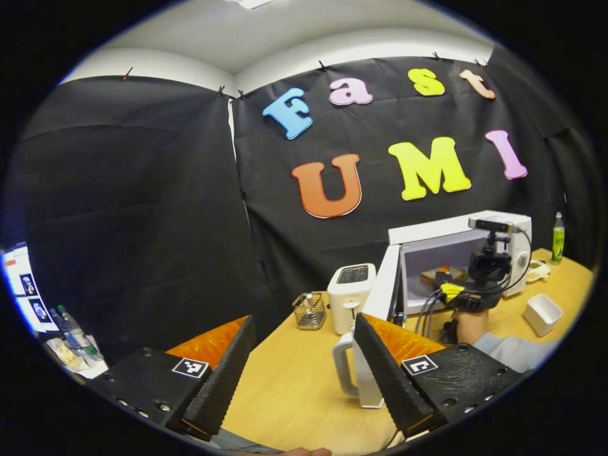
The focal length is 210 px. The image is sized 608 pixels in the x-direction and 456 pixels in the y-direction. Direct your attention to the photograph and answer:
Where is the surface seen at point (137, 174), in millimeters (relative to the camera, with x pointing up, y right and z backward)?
(229, -621, -541)

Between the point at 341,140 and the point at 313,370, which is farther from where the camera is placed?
the point at 341,140

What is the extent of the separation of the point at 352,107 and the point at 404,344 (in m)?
1.067

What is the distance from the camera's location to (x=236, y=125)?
37.79 inches

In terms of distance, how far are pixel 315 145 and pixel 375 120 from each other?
0.334m

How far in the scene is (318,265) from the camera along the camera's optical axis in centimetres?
94.3

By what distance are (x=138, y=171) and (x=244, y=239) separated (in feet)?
1.977

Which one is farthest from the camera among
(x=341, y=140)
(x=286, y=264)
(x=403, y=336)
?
(x=286, y=264)

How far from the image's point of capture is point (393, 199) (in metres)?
0.813

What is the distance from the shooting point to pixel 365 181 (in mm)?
847

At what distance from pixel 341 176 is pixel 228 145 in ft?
1.973

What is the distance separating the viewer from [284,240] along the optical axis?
0.970 m

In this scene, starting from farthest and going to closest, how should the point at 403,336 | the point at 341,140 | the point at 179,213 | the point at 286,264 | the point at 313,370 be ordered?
the point at 286,264 → the point at 341,140 → the point at 179,213 → the point at 313,370 → the point at 403,336

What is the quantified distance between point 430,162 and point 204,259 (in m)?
1.083

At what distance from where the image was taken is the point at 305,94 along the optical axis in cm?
87.6

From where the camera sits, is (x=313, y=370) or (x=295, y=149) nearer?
(x=313, y=370)

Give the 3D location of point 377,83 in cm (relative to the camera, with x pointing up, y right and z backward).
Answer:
(86.4, 38.4, -75.4)

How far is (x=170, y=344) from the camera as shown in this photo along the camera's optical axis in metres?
0.527

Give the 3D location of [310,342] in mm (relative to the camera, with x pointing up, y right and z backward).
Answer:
(-347, 15, -460)

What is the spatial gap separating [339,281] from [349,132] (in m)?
0.765

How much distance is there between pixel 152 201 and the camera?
1.952ft

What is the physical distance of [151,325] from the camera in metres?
0.496
